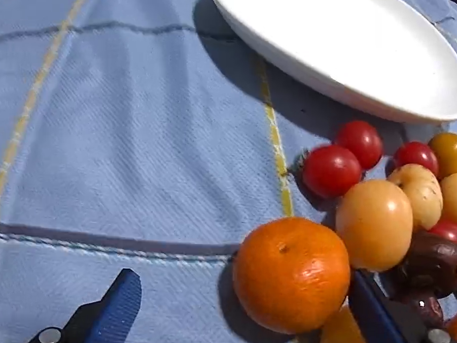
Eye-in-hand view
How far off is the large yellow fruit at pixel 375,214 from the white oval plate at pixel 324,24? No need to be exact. Approx. 0.21 m
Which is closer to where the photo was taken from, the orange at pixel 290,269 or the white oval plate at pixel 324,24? The orange
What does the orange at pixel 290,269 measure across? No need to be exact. Approx. 0.04 m
